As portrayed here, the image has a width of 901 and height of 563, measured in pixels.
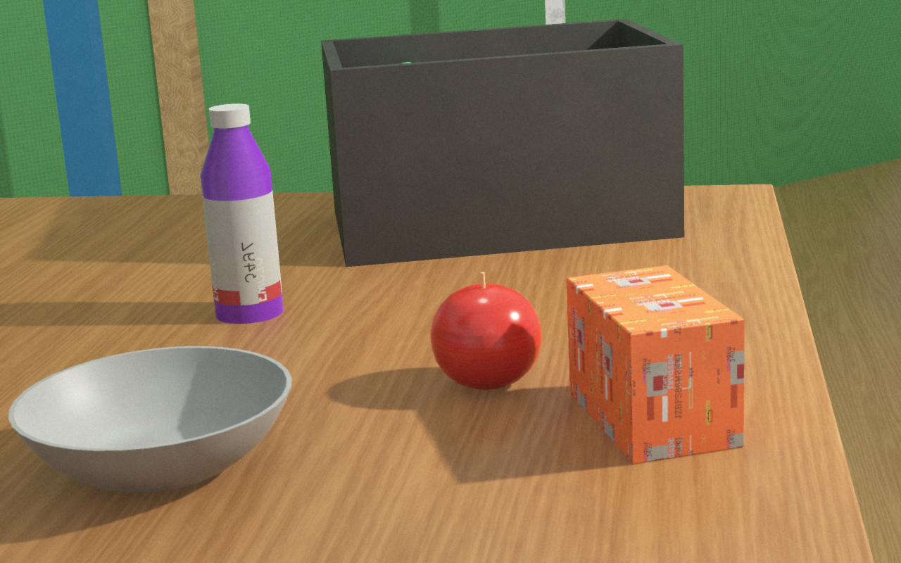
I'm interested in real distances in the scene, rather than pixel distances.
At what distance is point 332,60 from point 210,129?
2.643 m

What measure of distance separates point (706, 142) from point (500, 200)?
144.49 inches

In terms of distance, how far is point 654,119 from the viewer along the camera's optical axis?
1.226m

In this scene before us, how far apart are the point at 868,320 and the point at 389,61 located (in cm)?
253.4

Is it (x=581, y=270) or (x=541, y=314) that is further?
(x=581, y=270)

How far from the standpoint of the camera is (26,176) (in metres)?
3.572

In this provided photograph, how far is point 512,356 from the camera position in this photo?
35.63 inches

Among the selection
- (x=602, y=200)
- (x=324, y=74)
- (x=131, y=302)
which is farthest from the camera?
(x=324, y=74)

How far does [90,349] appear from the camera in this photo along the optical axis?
105.8cm

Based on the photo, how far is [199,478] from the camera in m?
0.799

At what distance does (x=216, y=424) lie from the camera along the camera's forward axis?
883 millimetres

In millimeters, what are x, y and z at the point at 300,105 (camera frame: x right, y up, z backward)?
(-416, 486, -3940)

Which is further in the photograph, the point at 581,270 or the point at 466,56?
the point at 466,56

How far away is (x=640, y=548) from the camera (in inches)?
28.24

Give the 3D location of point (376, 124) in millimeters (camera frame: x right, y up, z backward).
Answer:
(-62, 132, -1197)

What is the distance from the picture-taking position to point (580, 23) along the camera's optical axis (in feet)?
4.544

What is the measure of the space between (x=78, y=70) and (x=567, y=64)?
1.975 m

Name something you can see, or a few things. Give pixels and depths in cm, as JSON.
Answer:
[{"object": "bowl", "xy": [152, 415], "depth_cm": 89.4}]
